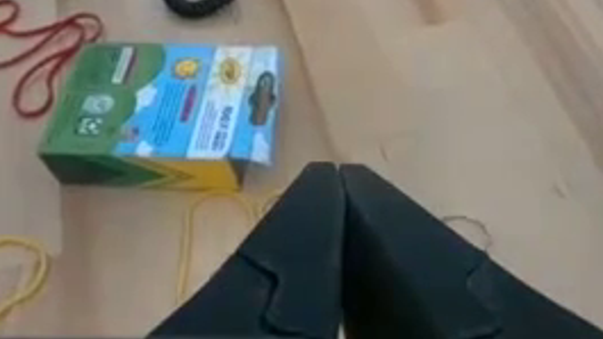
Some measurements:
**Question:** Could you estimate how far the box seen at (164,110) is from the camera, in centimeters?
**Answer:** The camera is 36.1 centimeters from the box seen at (164,110).

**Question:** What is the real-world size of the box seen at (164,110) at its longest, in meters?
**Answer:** I'd put the box seen at (164,110) at 0.112 meters.

